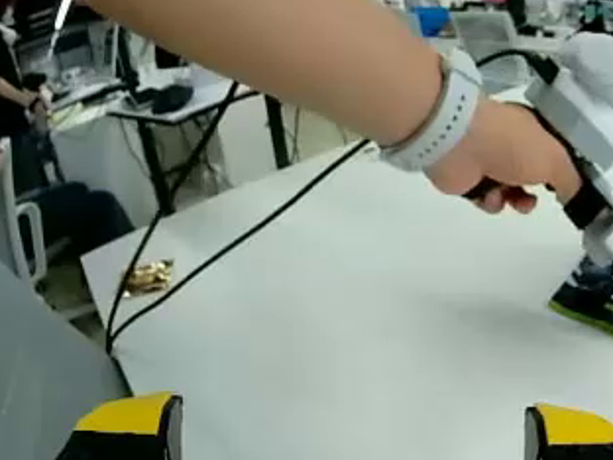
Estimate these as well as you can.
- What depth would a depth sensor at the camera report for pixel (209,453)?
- ~23.3 centimetres
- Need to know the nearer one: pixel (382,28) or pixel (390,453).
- pixel (382,28)
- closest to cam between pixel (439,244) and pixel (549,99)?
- pixel (549,99)
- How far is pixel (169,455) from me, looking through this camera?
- ~8.5 centimetres
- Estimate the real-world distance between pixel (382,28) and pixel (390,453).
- ~23.0 centimetres
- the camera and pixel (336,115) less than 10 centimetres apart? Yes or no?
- no
